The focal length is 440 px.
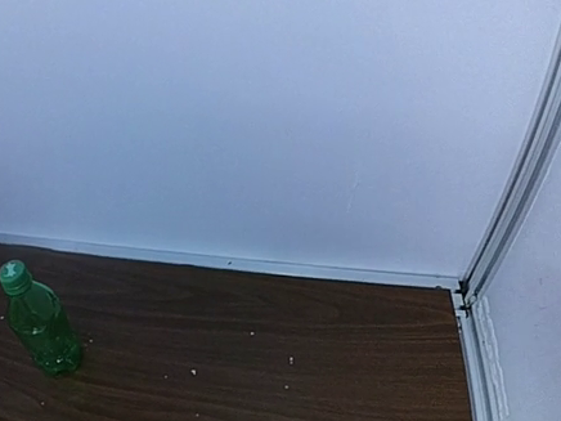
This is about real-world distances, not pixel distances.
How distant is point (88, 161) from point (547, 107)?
0.56 m

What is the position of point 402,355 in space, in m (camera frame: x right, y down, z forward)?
(0.149, 0.172, 0.494)

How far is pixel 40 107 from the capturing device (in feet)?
1.56

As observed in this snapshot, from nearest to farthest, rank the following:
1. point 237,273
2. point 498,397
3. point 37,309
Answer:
point 37,309
point 498,397
point 237,273

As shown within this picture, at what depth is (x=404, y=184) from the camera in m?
0.52

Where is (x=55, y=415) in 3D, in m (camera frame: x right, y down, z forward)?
(-0.245, 0.225, 0.400)

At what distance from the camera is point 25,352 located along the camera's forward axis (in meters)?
0.46

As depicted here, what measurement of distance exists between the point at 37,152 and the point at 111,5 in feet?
0.77

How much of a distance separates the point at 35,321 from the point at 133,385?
0.443 feet

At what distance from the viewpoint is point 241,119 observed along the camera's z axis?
1.567ft

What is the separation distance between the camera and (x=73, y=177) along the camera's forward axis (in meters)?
0.54

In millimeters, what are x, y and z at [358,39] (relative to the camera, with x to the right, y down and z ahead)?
(80, -171, 413)

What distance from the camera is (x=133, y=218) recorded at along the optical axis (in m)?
0.58

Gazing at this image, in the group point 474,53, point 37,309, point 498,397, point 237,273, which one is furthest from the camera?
point 237,273

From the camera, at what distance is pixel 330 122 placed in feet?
1.55

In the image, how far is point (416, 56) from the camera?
1.370ft

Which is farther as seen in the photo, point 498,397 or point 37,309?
point 498,397

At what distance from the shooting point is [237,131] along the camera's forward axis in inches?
19.24

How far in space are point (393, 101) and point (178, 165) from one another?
0.26 m

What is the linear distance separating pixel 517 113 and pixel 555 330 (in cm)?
23.8

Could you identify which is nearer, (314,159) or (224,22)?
(224,22)

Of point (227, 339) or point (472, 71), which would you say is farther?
point (227, 339)

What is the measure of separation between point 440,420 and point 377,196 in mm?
275
